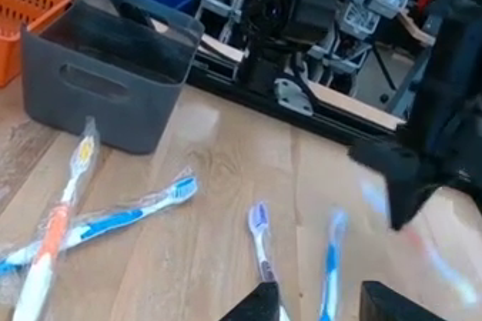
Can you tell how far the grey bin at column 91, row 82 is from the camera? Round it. 39 cm
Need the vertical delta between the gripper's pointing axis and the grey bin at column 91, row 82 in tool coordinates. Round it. up 3 cm
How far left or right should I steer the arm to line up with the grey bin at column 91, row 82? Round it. left 16 cm
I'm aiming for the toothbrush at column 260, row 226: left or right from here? left
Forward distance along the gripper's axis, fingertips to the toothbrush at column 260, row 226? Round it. 30 cm
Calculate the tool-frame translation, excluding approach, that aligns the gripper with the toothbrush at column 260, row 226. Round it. left 2 cm, down 10 cm
